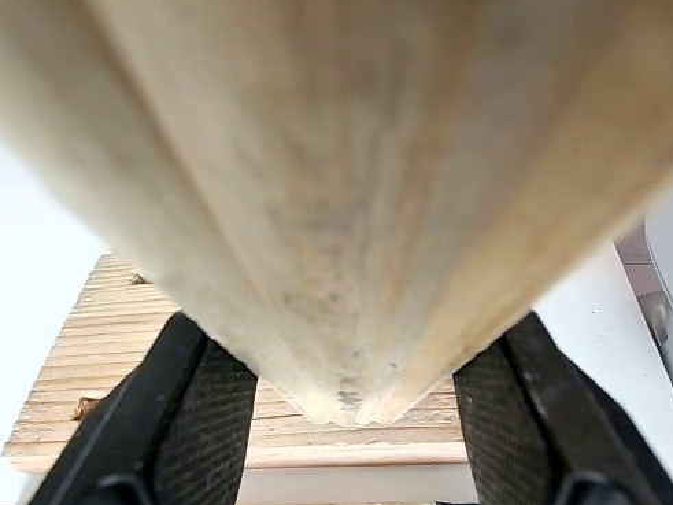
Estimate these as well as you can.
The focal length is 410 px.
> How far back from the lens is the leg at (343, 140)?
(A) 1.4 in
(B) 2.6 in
A
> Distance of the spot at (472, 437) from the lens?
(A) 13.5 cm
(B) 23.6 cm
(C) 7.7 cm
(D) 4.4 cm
C
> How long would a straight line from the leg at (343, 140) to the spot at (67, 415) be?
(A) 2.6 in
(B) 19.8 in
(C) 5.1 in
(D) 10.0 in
D
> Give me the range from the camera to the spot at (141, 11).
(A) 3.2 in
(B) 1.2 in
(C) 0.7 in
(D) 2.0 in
B
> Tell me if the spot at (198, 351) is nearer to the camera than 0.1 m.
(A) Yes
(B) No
A
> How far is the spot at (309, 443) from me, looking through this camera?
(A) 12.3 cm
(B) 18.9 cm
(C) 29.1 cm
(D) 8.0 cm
B
